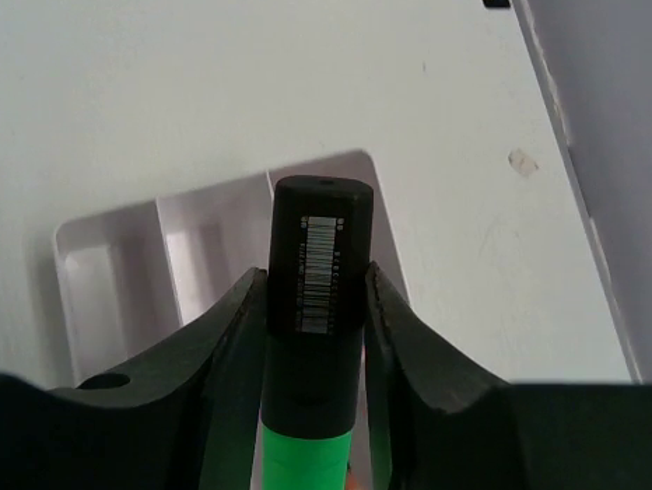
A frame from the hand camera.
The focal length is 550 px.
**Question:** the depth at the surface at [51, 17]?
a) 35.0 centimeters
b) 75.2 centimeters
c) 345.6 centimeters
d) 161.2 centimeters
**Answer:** a

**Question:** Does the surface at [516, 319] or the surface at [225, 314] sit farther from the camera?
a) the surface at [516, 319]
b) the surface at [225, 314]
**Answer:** a

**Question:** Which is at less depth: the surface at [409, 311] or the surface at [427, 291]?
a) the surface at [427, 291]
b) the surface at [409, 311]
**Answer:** b

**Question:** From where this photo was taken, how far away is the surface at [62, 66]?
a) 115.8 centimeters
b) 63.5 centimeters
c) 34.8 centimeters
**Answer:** c

